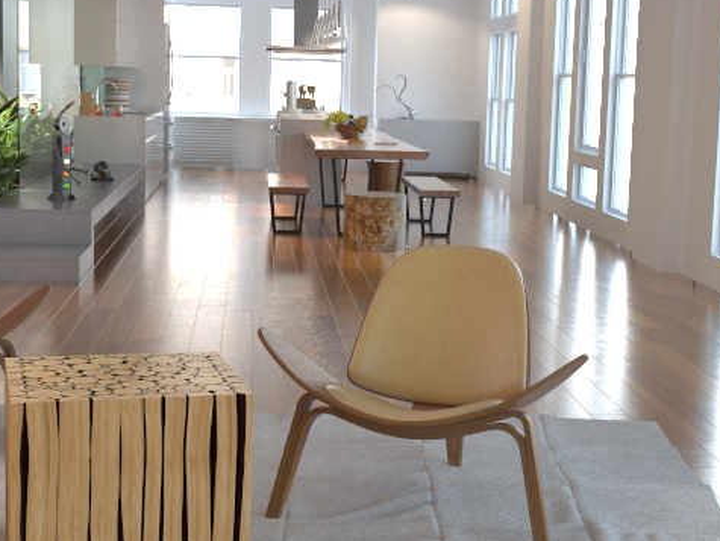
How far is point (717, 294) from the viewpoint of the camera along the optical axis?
820cm

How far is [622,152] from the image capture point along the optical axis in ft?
35.5

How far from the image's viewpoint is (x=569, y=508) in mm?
3944

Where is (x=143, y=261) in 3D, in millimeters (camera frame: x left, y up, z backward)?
(1438, 61, -8924)

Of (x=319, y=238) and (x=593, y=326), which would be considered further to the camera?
(x=319, y=238)

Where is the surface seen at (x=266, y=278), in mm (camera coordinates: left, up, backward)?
(583, -46, -8347)

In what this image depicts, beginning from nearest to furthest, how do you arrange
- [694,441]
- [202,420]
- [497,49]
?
[202,420] < [694,441] < [497,49]

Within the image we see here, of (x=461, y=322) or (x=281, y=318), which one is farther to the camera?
(x=281, y=318)

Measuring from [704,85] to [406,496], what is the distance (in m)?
5.42

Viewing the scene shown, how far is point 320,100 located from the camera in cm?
1797

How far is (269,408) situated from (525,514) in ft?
4.74

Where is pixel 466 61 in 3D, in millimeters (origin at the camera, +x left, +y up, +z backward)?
(-1379, 2719, -17407)

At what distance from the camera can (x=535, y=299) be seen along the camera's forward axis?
7.83m

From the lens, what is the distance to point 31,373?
10.8 ft

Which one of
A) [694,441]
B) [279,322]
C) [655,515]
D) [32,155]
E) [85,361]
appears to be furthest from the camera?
[32,155]

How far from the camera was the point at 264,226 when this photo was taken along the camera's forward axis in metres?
11.1

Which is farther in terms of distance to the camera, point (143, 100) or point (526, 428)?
point (143, 100)

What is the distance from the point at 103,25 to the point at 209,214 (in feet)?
7.10

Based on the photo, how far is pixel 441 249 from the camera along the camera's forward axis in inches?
168

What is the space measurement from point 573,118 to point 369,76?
605 cm

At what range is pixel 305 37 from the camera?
15112 mm

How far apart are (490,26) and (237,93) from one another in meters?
3.58

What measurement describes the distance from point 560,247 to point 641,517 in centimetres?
645
